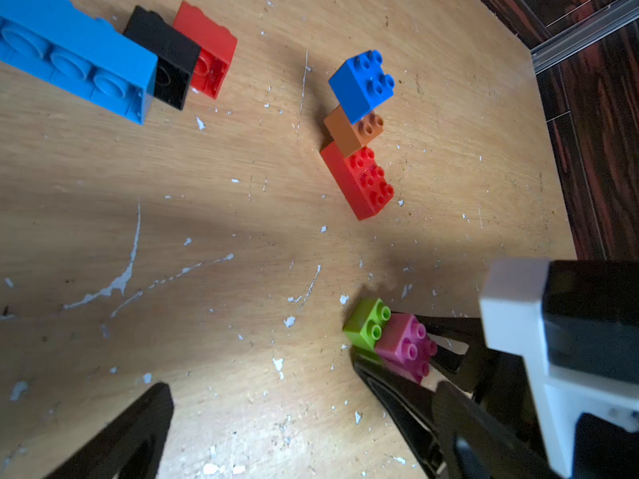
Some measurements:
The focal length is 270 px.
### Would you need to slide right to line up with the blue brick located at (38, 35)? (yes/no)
no

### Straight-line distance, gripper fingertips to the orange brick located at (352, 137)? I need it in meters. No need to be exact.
0.16m

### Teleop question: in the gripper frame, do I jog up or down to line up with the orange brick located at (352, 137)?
up

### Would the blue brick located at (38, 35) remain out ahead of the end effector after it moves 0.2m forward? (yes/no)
no

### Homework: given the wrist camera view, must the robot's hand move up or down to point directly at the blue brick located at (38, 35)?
up

